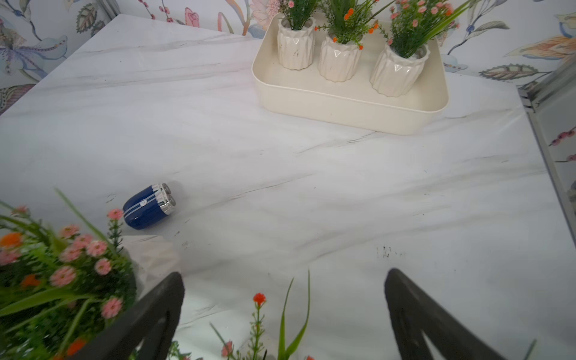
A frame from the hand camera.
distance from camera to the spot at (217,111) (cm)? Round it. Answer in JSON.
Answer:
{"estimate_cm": 45}
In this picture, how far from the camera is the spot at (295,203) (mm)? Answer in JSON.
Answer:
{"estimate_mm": 349}
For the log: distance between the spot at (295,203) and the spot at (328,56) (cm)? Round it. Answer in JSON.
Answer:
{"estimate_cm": 32}
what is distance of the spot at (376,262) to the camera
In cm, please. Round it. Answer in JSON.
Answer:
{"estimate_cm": 31}
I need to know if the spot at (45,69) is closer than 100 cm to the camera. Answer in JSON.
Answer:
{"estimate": true}
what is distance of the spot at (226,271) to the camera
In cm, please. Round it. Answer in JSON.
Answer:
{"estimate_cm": 30}
